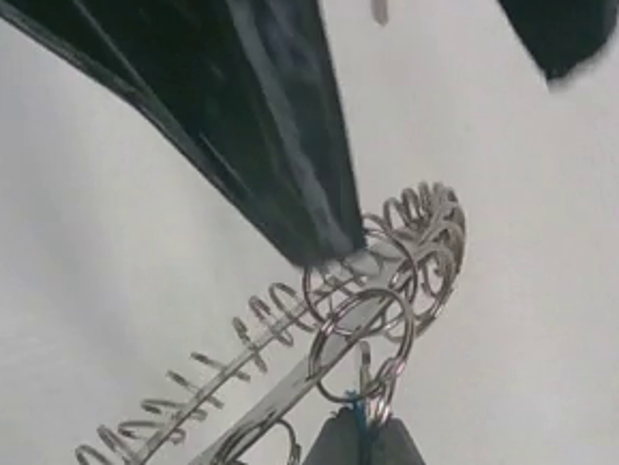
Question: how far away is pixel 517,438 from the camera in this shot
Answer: It's about 15.7in away.

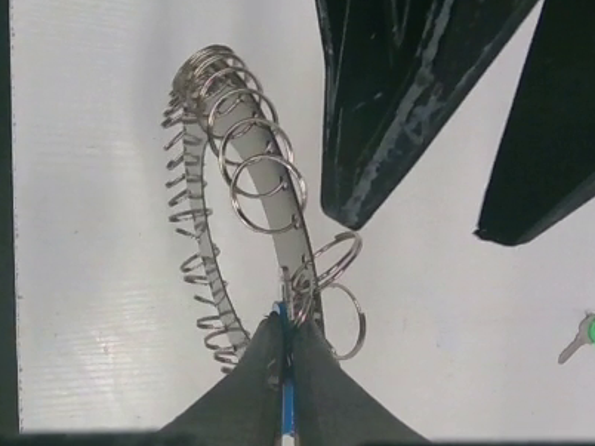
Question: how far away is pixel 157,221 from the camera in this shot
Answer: It's about 14.5in away.

